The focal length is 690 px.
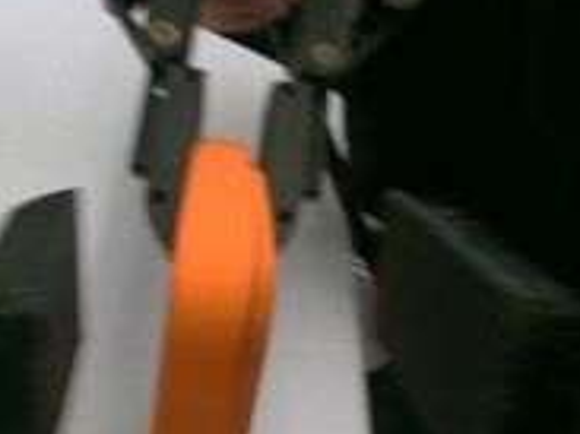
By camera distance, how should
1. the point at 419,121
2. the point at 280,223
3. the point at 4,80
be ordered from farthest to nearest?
the point at 4,80, the point at 419,121, the point at 280,223

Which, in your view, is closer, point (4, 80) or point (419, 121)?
point (419, 121)

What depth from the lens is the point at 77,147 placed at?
0.350m

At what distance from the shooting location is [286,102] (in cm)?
15.1

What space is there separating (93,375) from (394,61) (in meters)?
0.179

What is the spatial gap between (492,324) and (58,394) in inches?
2.09

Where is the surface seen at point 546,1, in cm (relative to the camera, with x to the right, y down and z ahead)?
(10.0, -8.6, 30.1)

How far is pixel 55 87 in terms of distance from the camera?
1.217ft

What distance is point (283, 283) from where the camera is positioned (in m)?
0.367

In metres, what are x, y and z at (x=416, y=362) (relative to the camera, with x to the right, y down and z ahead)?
(0.017, 0.020, 0.100)

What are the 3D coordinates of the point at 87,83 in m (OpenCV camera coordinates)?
(-0.117, -0.077, 0.386)

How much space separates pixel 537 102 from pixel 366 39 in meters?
0.171

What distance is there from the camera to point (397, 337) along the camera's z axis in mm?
106

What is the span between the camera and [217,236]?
10.2 centimetres

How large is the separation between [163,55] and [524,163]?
21.7 centimetres

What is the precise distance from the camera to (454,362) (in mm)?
91

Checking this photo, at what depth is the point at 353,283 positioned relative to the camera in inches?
15.63

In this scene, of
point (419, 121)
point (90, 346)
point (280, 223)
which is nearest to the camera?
point (280, 223)

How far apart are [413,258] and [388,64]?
209 mm

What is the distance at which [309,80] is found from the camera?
0.512ft

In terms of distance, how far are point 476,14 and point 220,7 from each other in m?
0.122

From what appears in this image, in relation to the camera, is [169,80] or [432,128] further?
[432,128]
